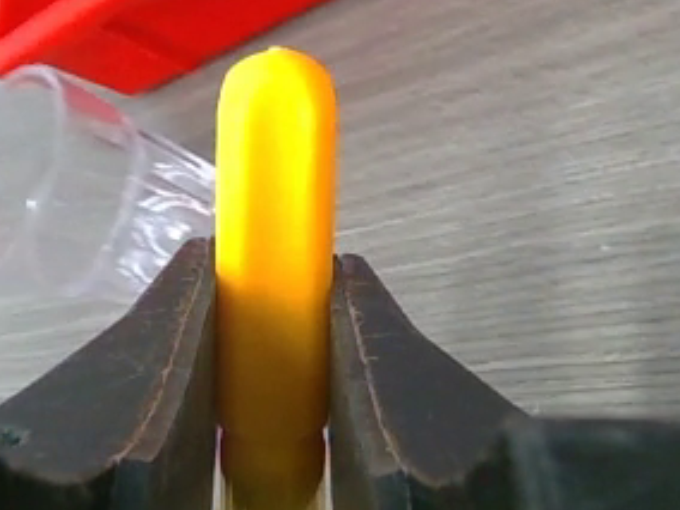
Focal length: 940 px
Q1. Can you tell how much farther the camera is from the spot at pixel column 247, row 465 than from the spot at pixel column 37, row 456? I need it in mm.
A1. 53 mm

Q2. In terms of distance from the camera, does the spot at pixel column 568, row 233 exceed the spot at pixel column 425, row 144?
A2. Nope

Q3. From where this photo was taken, how far away is the spot at pixel column 583, row 17? I need it in mm.
A3. 289 mm

Q4. What's the depth to the spot at pixel column 425, row 269? I need it in mm.
A4. 305 mm

Q5. Could you work out the distance between the spot at pixel column 583, row 17 and the spot at pixel column 425, row 269? I need it in mm.
A5. 93 mm

